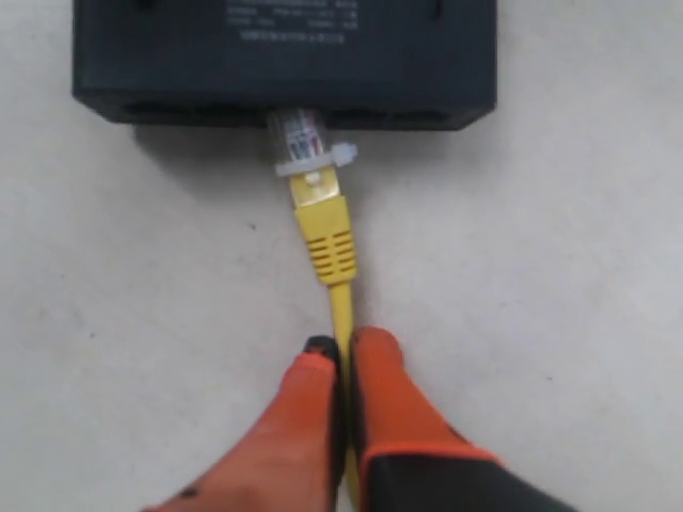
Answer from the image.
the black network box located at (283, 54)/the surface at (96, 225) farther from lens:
the surface at (96, 225)
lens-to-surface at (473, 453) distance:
2.8 inches
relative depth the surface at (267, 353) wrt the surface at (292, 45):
1.4 inches
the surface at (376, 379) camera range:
3.7 inches
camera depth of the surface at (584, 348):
5.9 inches
